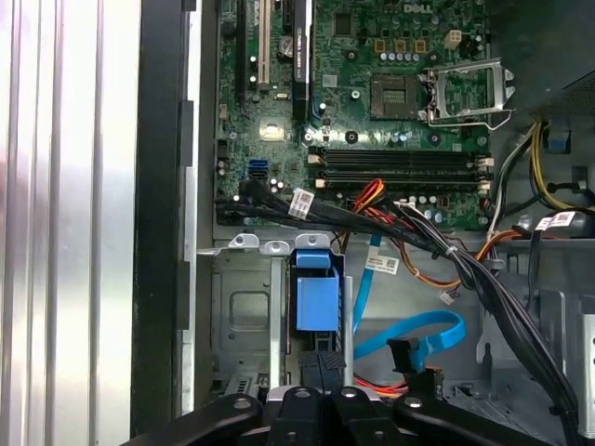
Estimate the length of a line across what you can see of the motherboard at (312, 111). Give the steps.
Real size ~ 22.5 cm
Edge pixels: (217, 109), (478, 115)
Apparent size = sqrt((478 - 217)**2 + (115 - 109)**2) = 261 px
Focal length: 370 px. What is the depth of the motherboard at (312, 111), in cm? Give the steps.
Depth = focal length * real size / apparent size = 370 * 22.5 / 261 = 31.9 cm
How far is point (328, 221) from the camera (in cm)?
25.5
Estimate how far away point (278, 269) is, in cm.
18.5
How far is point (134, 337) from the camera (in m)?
0.164
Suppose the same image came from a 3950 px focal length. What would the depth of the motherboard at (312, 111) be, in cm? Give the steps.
Depth = focal length * real size / apparent size = 3950 * 22.5 / 261 = 340.5 cm
